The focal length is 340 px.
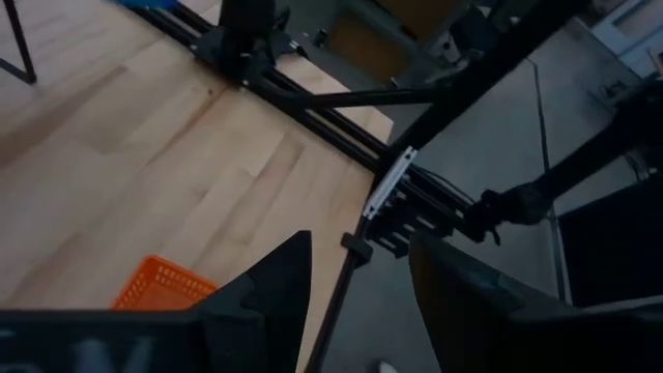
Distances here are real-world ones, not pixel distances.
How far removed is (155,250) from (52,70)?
311 mm

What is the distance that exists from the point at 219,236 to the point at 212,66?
340mm

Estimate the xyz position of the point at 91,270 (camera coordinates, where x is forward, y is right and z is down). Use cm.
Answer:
(39.2, -28.6, 9.6)

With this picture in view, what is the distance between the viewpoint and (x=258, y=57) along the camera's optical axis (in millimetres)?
636

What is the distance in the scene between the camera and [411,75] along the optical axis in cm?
244.4

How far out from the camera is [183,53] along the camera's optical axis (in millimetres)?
615

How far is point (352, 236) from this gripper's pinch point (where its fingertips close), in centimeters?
48.4

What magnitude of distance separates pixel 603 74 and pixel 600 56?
42.2 centimetres

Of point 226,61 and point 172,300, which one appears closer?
point 172,300

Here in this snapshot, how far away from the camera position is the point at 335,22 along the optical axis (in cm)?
220.8

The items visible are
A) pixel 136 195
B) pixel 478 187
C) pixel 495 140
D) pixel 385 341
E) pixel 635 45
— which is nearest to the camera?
pixel 136 195

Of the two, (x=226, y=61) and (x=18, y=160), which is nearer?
(x=18, y=160)

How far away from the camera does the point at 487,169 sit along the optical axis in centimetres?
276.2

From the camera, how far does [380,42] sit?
2.223m

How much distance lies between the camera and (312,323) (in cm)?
49.1

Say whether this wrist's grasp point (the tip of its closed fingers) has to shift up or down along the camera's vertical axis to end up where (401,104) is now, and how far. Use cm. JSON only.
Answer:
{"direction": "up", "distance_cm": 16.4}

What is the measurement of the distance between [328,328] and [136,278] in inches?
10.73

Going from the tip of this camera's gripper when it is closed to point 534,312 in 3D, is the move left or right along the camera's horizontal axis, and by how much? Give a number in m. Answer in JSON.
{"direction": "right", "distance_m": 0.025}

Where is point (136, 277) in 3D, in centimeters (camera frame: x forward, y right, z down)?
(36.5, -21.7, 9.6)

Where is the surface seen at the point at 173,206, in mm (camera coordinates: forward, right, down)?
(473, -227, 24)

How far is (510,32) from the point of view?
0.444 meters

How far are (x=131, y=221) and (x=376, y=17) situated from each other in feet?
6.763

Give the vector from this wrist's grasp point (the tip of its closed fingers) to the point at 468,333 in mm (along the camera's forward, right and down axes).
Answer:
(-39, 19, 11)

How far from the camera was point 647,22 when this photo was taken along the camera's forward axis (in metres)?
5.168

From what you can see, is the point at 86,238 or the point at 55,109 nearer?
the point at 86,238

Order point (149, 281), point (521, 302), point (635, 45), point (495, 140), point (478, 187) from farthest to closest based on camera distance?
point (635, 45)
point (495, 140)
point (478, 187)
point (149, 281)
point (521, 302)

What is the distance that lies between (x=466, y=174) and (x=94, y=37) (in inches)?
97.81
